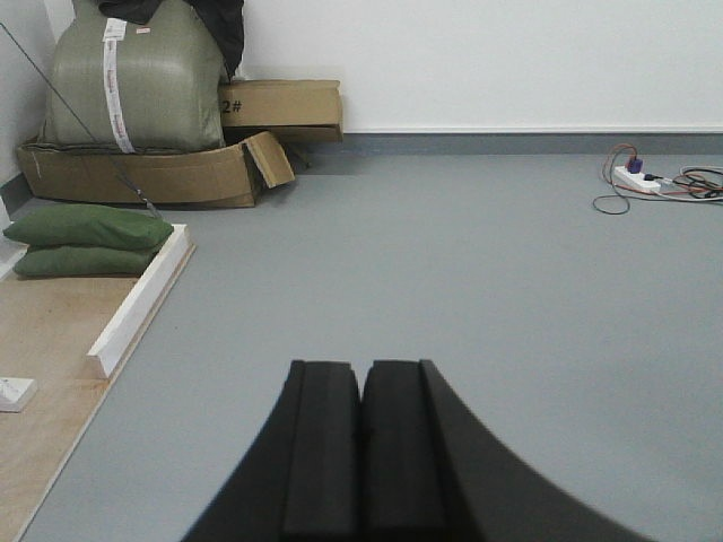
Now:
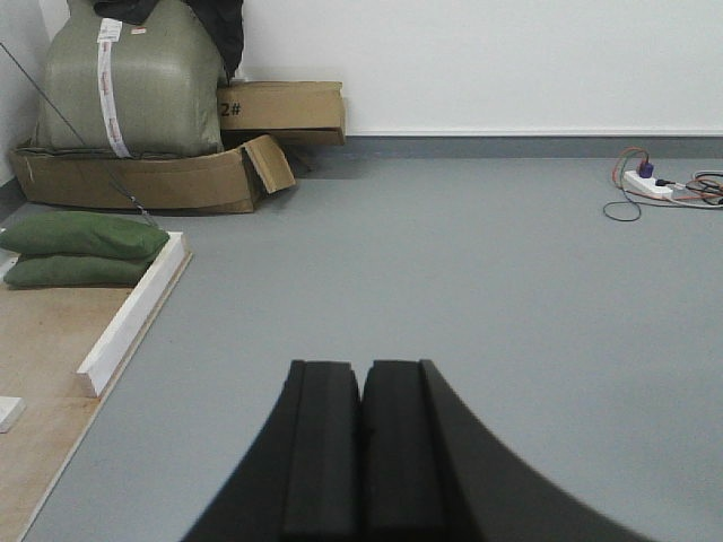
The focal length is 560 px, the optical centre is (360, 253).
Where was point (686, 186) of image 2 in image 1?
[673, 181]
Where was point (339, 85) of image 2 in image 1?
[337, 83]
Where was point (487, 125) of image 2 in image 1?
[481, 123]
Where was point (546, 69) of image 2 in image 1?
[538, 68]
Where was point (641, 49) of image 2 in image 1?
[629, 48]
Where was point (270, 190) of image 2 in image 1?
[270, 185]
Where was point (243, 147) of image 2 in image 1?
[244, 143]
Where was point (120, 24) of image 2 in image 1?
[125, 23]
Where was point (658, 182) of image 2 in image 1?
[646, 177]
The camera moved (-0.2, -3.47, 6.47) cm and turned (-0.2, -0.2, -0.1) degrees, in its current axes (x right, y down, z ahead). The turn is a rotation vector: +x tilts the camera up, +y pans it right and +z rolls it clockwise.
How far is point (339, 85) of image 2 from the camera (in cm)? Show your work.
Match in image 1: (337, 83)
Lens distortion: small
With the camera's turn undone = (337, 83) rotated by (0.2, 0.2, 0.1) degrees = (339, 81)
Disparity in y = 81 - 85 = -4 px, too small to triangulate
Depth ≈ 230.6 cm
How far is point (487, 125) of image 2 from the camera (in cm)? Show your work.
Match in image 1: (481, 123)
Lens distortion: small
With the camera's turn undone = (481, 123) rotated by (0.2, 0.2, 0.1) degrees = (483, 121)
Disparity in x = 483 - 487 = -4 px, too small to triangulate
Depth ≈ 248.8 cm
